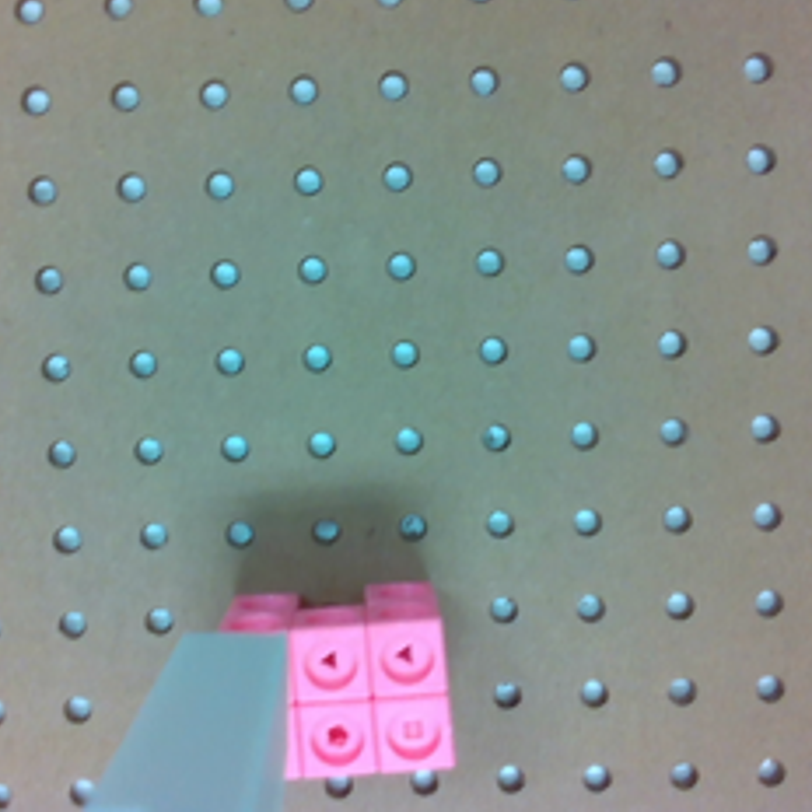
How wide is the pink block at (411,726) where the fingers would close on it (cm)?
1.8
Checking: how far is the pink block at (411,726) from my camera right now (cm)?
27.4
